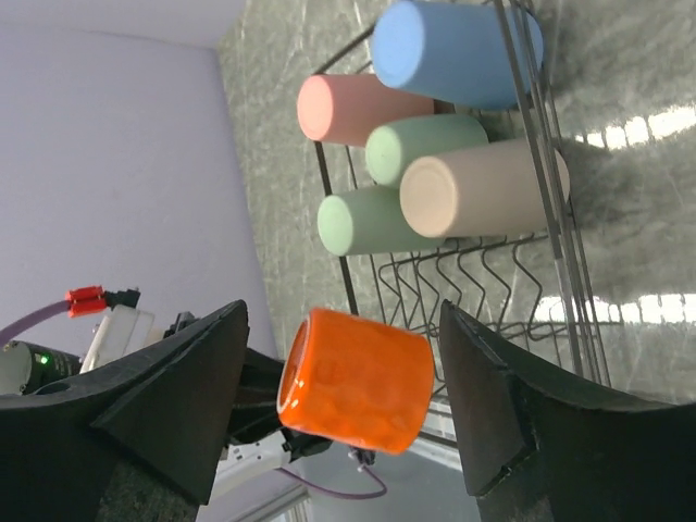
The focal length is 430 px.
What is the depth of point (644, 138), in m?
0.335
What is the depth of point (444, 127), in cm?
38.5
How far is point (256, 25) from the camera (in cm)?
77.7
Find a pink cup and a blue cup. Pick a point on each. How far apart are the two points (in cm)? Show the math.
Pink cup: pixel (342, 108), depth ≈ 39.1 cm
Blue cup: pixel (440, 51), depth ≈ 30.4 cm
Offset in the image plane ≈ 7.4 cm
Depth offset = 39.1 - 30.4 = 8.7 cm
Total distance = √(offset in the image plane² + depth offset²) = √(7.4² + 8.7²) = 11.4 cm
